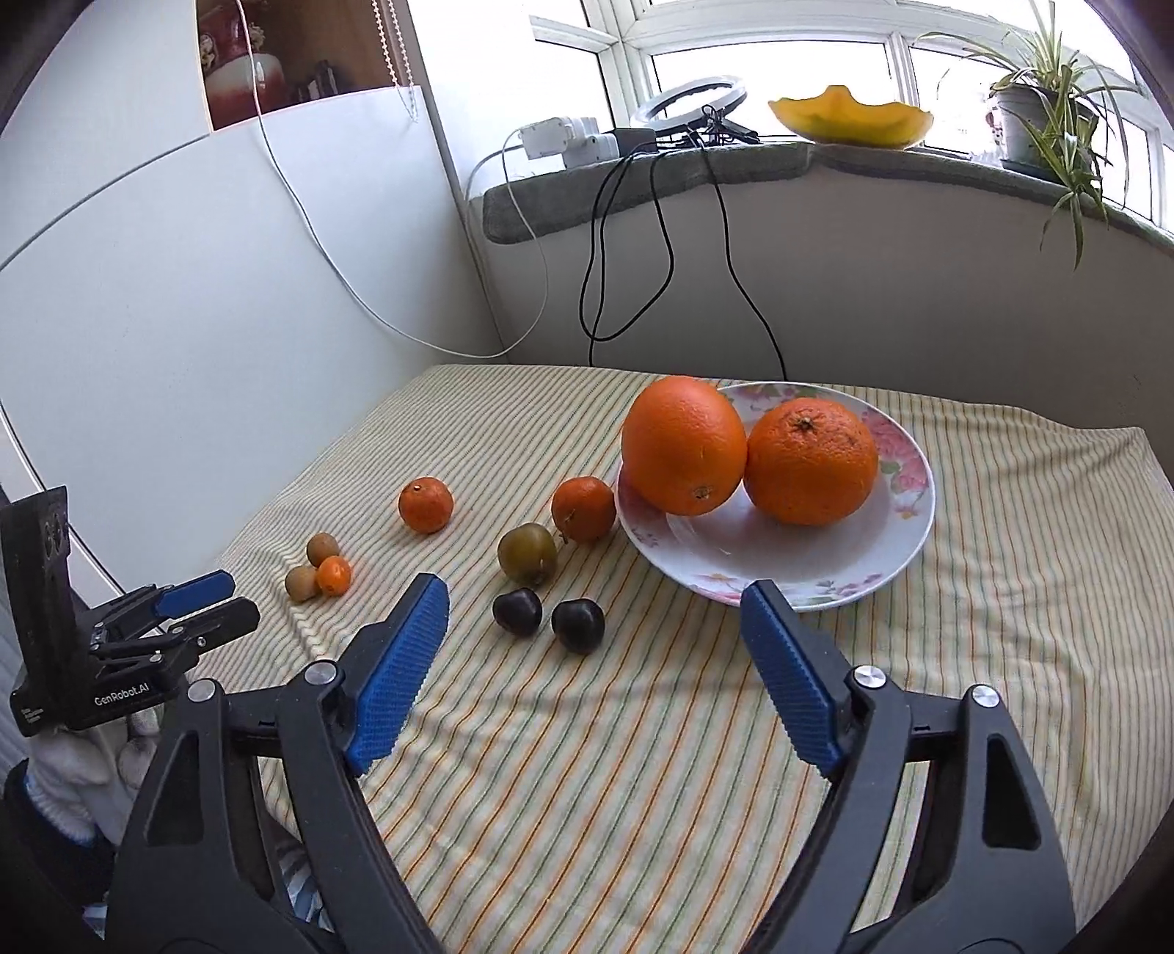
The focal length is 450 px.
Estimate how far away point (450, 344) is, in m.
0.594
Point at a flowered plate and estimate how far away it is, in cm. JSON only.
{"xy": [907, 546], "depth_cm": 16.7}
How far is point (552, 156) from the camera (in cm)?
53.7
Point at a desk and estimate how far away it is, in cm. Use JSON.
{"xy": [661, 771], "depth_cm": 14.7}
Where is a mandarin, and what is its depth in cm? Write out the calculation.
Location: (584, 507)
Opposite edges: (577, 477), (589, 544)
Size in pixels = sqrt((589 - 577)**2 + (544 - 477)**2) = 68 px
True size ~ 3.8 cm
Distance from the camera = focal length * true size / size in pixels = 450 * 3.8 / 68 = 25.1 cm
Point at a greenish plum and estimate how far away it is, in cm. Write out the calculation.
Location: (527, 551)
Opposite edges: (516, 527), (541, 585)
Size in pixels = sqrt((541 - 516)**2 + (585 - 527)**2) = 63 px
True size ~ 3.4 cm
Distance from the camera = focal length * true size / size in pixels = 450 * 3.4 / 63 = 24.3 cm
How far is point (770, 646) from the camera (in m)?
0.086
